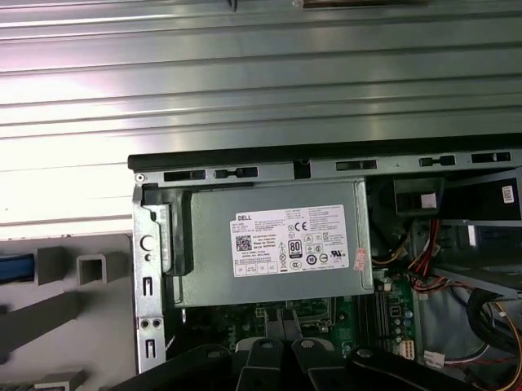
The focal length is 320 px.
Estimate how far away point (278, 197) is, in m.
0.217
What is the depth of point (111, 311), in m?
0.359
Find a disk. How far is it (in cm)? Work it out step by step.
Position in the image: (16, 267)
Edge pixels: (16, 255), (18, 281)
Apparent span = √((18 − 16)² + (281 − 255)²) = 26 px
Physical span ≈ 2.6 cm
Depth = focal length × physical span ÷ apparent span = 320 × 2.6 ÷ 26 = 32.0 cm
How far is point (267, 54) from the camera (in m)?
0.388
